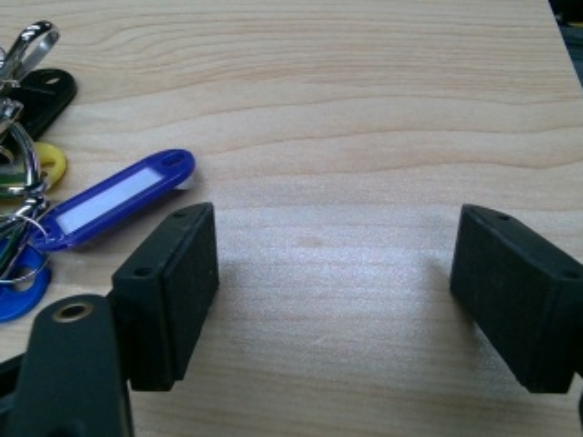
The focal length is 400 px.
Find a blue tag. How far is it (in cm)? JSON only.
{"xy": [99, 206], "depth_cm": 10.8}
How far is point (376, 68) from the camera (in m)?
0.147
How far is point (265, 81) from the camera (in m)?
0.143
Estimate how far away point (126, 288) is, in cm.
6.4
